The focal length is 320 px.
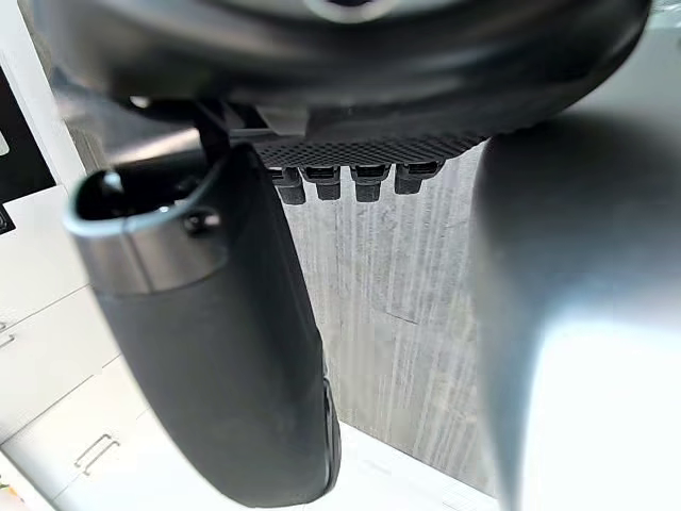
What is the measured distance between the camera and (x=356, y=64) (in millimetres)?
45

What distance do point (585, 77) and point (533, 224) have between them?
0.056 meters

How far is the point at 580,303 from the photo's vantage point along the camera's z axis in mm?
95

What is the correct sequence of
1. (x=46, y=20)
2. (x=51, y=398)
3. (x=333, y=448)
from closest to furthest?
1. (x=46, y=20)
2. (x=333, y=448)
3. (x=51, y=398)

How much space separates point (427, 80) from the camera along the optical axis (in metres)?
0.048

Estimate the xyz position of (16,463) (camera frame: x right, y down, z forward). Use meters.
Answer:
(-1.195, 0.734, 1.122)

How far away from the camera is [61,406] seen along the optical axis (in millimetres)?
1298

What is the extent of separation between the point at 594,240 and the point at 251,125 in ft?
0.326

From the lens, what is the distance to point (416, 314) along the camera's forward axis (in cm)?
84.9

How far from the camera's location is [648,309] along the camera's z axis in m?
0.090

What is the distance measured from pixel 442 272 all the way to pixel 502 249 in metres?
0.672

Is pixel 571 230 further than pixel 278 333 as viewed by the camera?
Yes

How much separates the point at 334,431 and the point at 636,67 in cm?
20.1

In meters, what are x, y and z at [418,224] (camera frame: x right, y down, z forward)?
(0.162, -0.082, 0.722)

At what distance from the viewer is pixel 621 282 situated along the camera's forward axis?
0.093m

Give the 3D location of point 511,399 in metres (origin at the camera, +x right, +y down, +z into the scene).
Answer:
(0.053, 0.045, 0.104)

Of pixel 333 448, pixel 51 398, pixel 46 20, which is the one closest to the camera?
pixel 46 20

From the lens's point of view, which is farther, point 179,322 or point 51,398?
point 51,398

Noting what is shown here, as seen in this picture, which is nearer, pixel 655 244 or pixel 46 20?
pixel 46 20

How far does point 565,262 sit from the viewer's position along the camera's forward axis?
9.7 cm

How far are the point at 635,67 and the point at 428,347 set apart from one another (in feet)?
2.671

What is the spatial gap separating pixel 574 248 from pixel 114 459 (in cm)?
157.0

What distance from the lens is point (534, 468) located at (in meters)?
0.097
